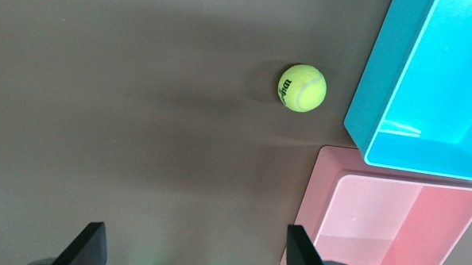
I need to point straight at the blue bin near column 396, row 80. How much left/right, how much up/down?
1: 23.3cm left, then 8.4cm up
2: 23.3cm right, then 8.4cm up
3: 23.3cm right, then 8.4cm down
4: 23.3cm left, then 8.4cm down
2: 23.3cm right, then 8.4cm up
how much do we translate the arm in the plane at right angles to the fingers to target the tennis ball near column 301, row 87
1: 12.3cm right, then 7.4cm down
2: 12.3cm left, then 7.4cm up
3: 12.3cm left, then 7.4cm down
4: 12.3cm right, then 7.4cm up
4: 12.3cm right, then 7.4cm up
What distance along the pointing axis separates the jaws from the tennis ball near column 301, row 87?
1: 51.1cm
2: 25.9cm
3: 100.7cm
2: 25.9cm
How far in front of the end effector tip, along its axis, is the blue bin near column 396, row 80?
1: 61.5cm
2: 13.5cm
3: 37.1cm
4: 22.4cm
4: 22.4cm
